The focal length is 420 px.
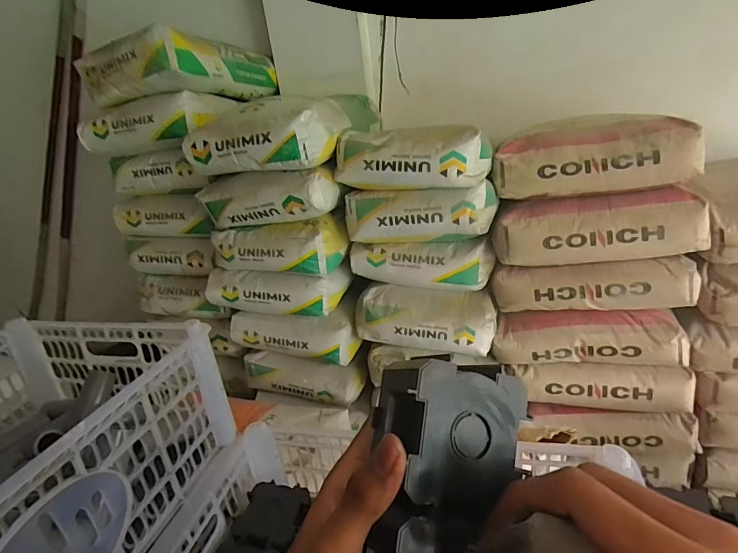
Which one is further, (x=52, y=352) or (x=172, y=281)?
(x=172, y=281)

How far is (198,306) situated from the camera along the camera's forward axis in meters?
1.239

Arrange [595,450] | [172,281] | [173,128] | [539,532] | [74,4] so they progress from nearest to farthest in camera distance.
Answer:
[539,532] < [595,450] < [173,128] < [172,281] < [74,4]

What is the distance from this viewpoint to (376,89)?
138.0cm

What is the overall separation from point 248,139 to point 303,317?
45.8cm

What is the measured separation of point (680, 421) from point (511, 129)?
1.013 m

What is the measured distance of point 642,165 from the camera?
850 mm

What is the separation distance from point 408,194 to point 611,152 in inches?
16.73

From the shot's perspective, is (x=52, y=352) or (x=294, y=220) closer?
(x=52, y=352)

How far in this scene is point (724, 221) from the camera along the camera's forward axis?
856 mm

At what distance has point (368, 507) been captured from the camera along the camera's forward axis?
18.3 cm

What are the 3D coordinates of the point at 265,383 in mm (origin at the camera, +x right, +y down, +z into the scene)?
(-298, 309, 1213)

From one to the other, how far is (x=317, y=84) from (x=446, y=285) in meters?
0.916

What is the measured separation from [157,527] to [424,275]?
767mm

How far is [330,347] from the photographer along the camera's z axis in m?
1.088

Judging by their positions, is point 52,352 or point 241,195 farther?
point 241,195

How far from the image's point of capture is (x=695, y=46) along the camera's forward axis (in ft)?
4.008

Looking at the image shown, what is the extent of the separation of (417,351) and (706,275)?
0.653 metres

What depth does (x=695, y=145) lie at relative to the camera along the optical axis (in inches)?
32.26

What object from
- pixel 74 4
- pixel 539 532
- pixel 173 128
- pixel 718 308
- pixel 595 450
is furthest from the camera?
pixel 74 4

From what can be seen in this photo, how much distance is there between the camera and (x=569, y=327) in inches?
37.43

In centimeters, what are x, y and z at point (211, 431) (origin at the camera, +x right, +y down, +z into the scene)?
(-17.0, 16.7, 45.4)

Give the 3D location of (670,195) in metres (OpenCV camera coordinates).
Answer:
(0.631, -0.169, 0.878)
